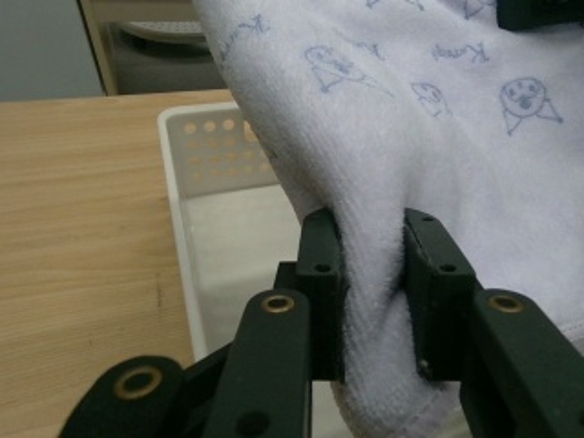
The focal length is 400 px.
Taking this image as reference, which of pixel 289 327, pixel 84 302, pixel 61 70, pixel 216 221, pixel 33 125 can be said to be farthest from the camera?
pixel 61 70

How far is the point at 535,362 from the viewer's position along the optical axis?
0.054 meters

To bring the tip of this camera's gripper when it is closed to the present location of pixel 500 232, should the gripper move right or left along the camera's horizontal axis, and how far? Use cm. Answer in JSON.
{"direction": "right", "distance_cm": 5.5}

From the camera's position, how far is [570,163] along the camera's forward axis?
0.158m

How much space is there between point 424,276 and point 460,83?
119mm

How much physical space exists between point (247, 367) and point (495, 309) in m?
0.043

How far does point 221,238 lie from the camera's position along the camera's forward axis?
325 millimetres

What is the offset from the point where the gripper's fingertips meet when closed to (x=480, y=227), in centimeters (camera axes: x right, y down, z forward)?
(4.6, -0.4, 2.3)

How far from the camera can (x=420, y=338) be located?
0.266 ft

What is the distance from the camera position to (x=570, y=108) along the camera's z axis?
0.164 meters

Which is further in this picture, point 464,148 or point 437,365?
point 464,148

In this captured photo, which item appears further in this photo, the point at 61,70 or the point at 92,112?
the point at 61,70

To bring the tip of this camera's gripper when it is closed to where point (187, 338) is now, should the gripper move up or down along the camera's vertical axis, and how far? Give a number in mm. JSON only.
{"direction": "down", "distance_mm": 72}

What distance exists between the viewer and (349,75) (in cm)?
10.3

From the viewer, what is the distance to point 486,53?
0.168m

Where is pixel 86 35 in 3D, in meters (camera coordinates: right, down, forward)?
(-0.605, -0.544, 1.215)

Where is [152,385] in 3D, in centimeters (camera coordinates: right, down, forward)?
(-2.0, 2.4, 5.8)

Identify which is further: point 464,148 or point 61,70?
point 61,70

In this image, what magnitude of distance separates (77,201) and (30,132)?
0.390ft

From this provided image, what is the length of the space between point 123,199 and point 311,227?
294 mm

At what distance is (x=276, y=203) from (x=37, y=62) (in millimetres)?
1200

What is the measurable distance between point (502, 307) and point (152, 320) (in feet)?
0.810

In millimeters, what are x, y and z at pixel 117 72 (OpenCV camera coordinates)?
(-682, -579, 1609)

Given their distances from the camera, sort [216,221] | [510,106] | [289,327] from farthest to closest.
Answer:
[216,221] > [510,106] > [289,327]

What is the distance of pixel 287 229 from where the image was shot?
337 millimetres

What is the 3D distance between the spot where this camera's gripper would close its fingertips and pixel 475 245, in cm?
4.6

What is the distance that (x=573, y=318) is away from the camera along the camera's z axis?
0.403ft
